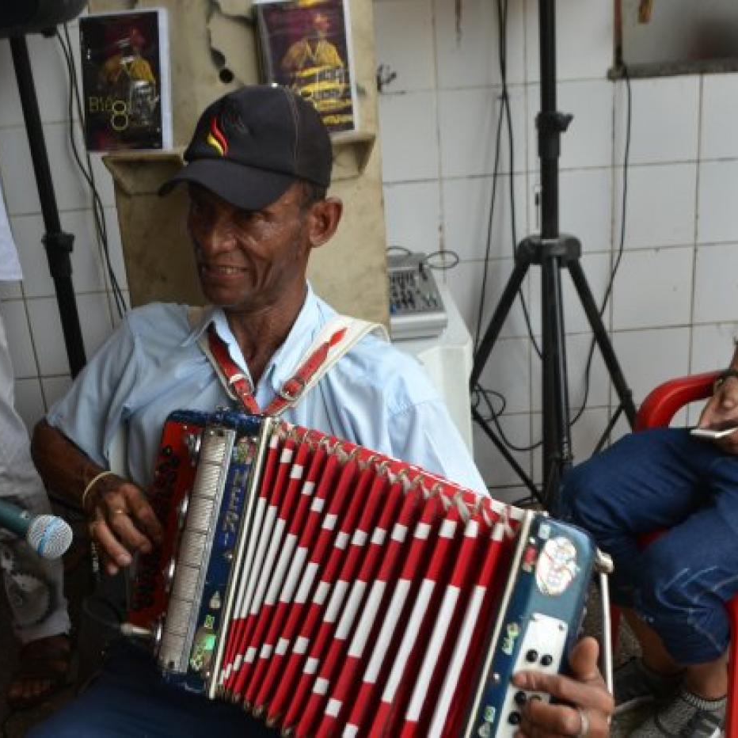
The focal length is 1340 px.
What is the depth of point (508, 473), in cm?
274.8
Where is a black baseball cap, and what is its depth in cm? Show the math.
Pixel: (256, 146)
Edges: (158, 188), (325, 129)
Apparent span = sqrt((325 - 158)**2 + (188 - 129)**2) = 177 px
Actual span ~ 21.5 cm
Depth = focal length * actual span / apparent span = 1340 * 21.5 / 177 = 162.8 cm
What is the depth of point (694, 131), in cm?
250.3
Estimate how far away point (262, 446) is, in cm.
149.8
